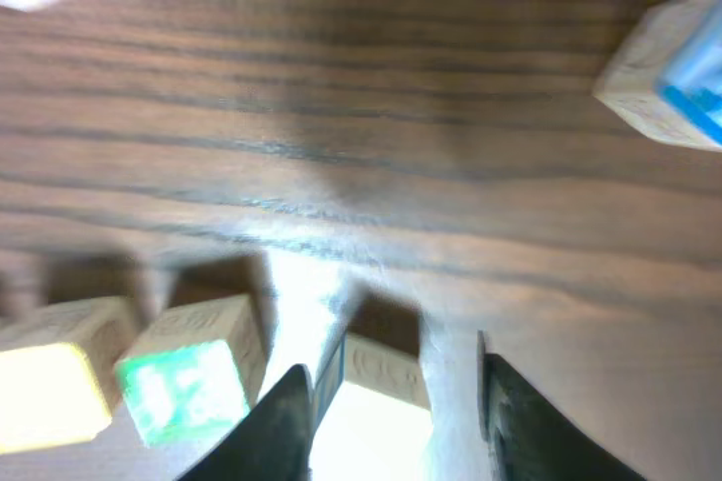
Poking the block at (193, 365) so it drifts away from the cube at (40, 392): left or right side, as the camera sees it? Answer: left
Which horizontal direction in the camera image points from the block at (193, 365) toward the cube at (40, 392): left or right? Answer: left
